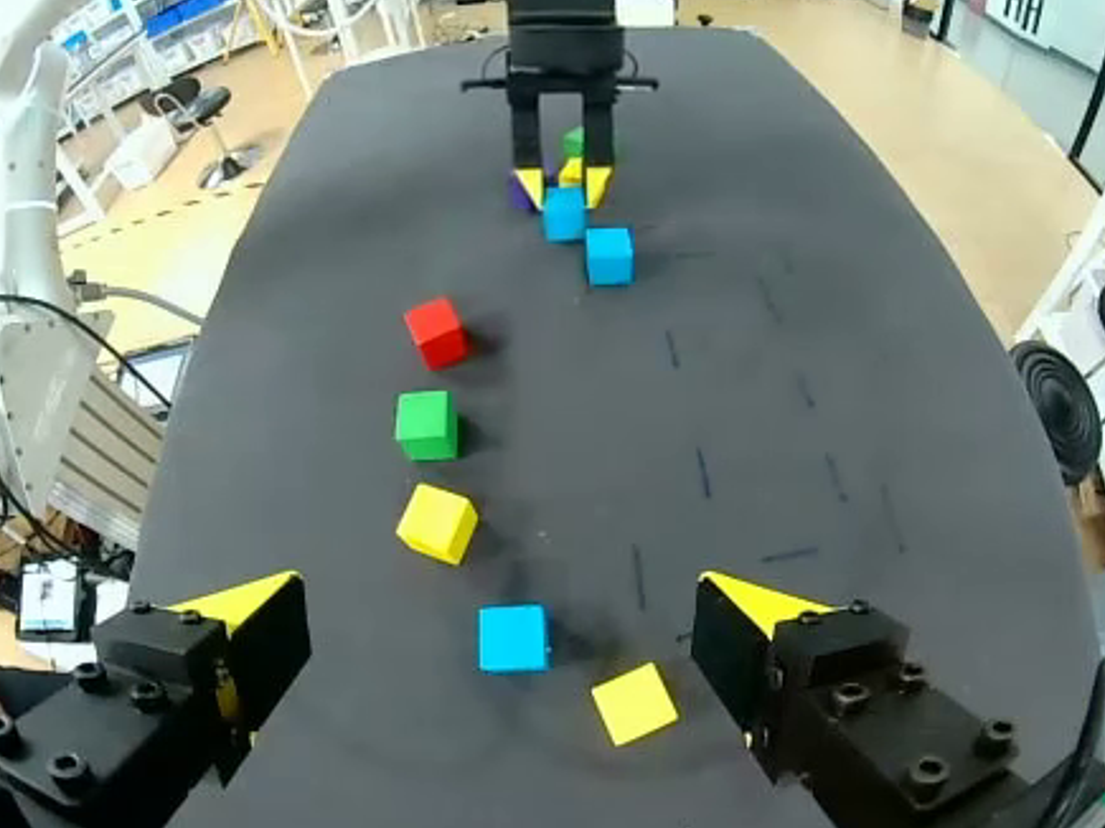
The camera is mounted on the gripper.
sensor-to-blue cube at (511,628) distance ... 23 cm
the green cube at (428,417) observed depth ... 30 cm
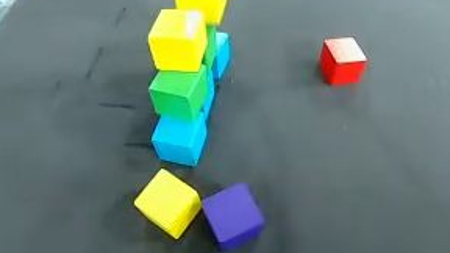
sensor-to-green cube at (177,91) distance ... 21 cm
the purple cube at (235,219) observed depth ... 20 cm
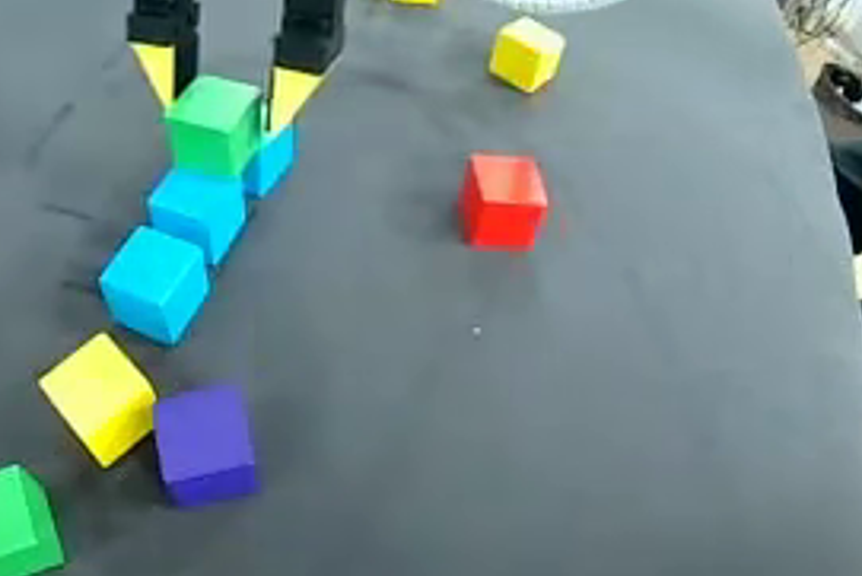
sensor-to-blue cube at (154,281) distance ... 24 cm
the yellow cube at (103,399) observed depth ... 22 cm
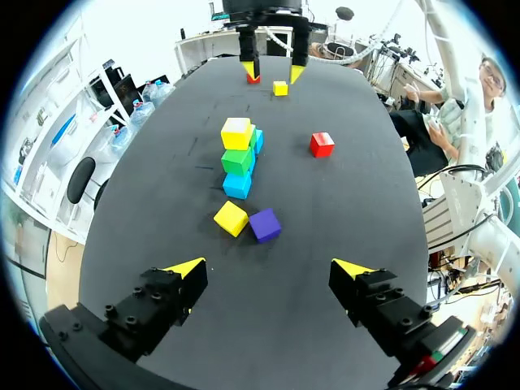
sensor-to-green cube at (236,160) distance ... 21 cm
the yellow cube at (231,218) observed depth ... 20 cm
